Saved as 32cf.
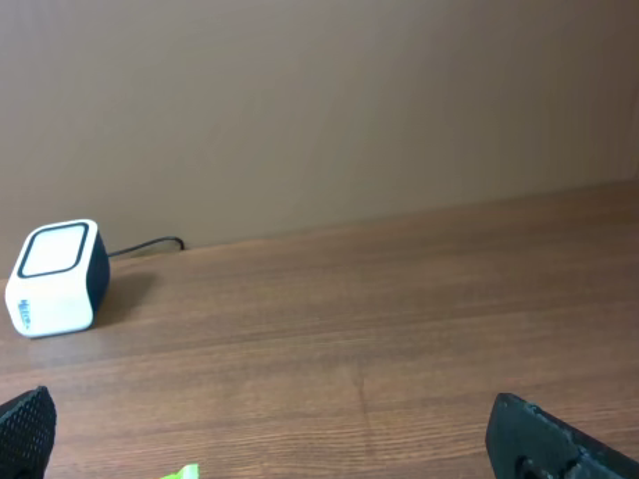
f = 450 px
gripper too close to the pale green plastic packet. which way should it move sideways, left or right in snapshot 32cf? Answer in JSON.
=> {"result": "right"}
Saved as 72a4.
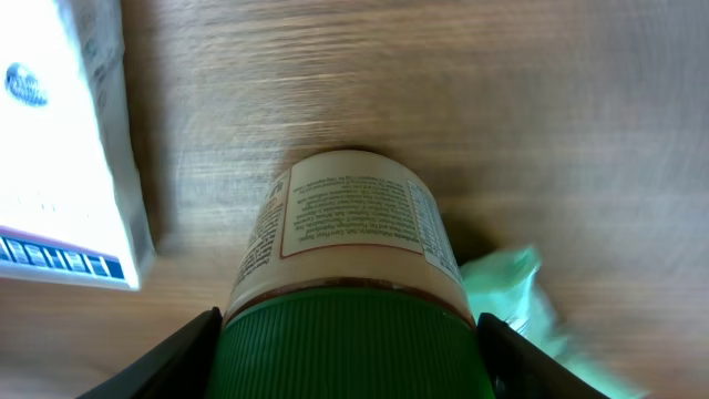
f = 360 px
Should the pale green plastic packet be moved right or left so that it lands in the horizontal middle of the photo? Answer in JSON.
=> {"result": "left"}
